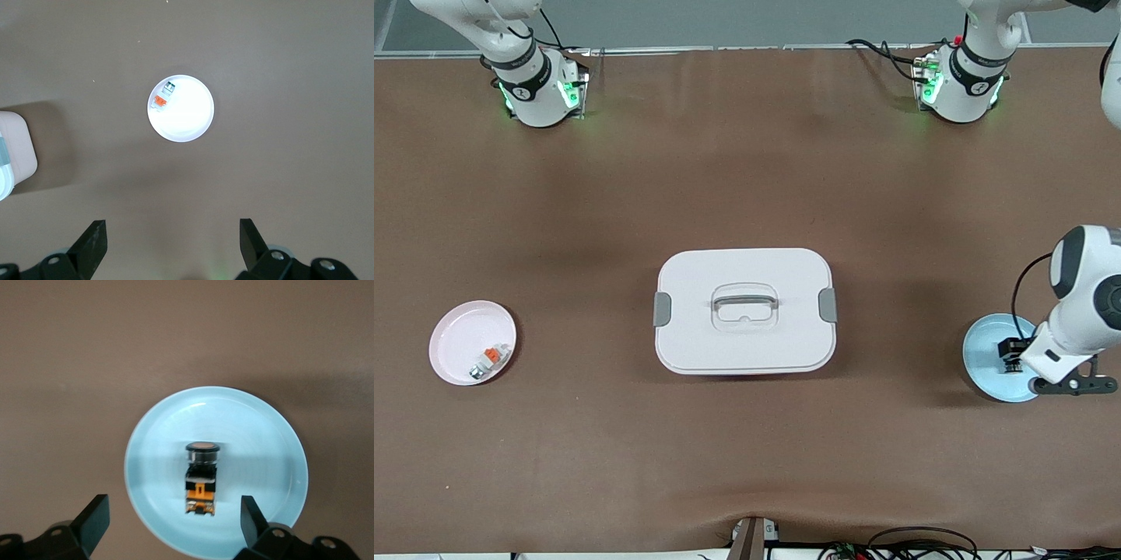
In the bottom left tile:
Please say whether the orange switch located at [201, 478] lies to the right of the robot's hand. (Y/N) Answer: Y
Seen from my wrist camera, is the orange switch located at [201, 478] above or below my line, and how far? Answer: up: 0.5 cm
Work out how far the orange switch located at [201, 478] is from the camera's viewpoint. Answer: 21.1 cm
